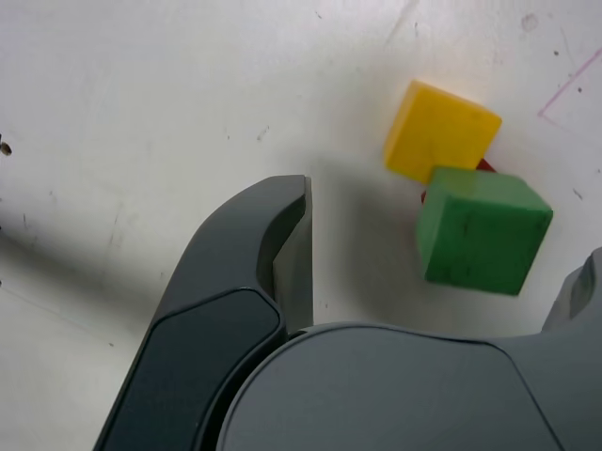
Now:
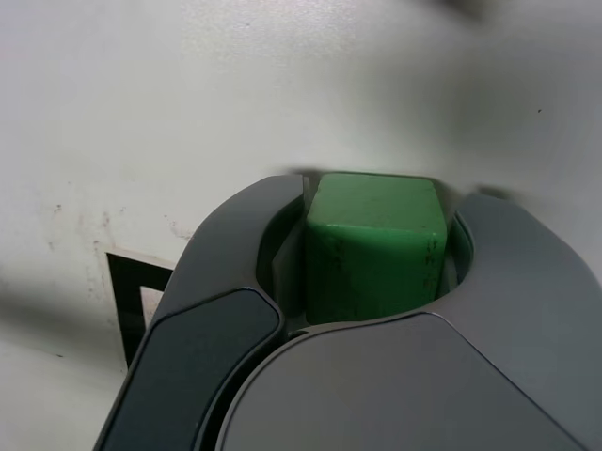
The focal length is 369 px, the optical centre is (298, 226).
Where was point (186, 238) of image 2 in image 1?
hidden
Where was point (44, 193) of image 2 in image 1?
[186, 240]
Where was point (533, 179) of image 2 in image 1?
[481, 319]
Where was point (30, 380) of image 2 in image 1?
[68, 352]
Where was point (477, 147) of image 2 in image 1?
[461, 298]
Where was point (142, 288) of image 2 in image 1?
hidden
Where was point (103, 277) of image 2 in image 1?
hidden
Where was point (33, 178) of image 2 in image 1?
[184, 230]
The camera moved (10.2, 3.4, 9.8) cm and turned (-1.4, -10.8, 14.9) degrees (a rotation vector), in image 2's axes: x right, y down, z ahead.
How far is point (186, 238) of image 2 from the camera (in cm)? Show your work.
Same point in image 1: hidden, so can't triangulate
Depth by eye ≈ 17.9 cm
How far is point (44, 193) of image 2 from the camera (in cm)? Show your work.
Same point in image 1: (186, 240)
Lens distortion: small
Without the rotation = (186, 240) rotated by (1.4, 10.8, -14.9) degrees = (264, 249)
Shift in x = 264 − 44 = 220 px
Pixels from centre = 264 − 298 = -34 px
Depth = (focal length × move right − pixels from centre × move ahead) ÷ shift = (369 × 10.2 − (-34) × 9.8) ÷ 220 = (3763.8 − (-333.2)) ÷ 220 = 4097 ÷ 220 = 18.6 cm
